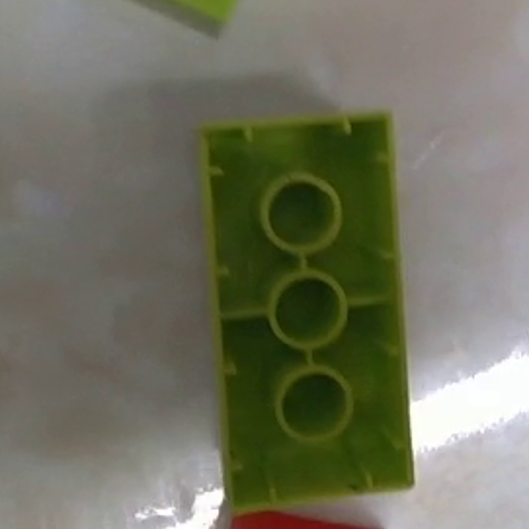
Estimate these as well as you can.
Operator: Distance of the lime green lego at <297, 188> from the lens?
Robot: 12.9 centimetres.
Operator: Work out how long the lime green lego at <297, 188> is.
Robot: 6.3 centimetres.
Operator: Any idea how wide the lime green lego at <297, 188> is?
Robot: 3.1 centimetres.
